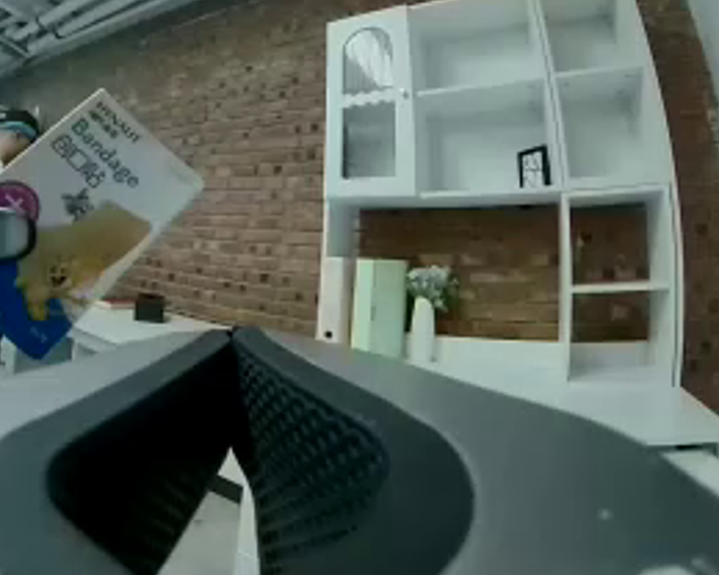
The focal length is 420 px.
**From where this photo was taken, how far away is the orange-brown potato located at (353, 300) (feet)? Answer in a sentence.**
There isn't an orange-brown potato in this view.

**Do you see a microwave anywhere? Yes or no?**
No.

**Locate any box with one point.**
(78, 203)

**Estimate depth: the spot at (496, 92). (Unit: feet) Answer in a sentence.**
The camera's distance to the spot at (496, 92) comes out to 4.0ft.

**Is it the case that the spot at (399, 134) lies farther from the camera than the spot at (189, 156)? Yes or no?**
No.

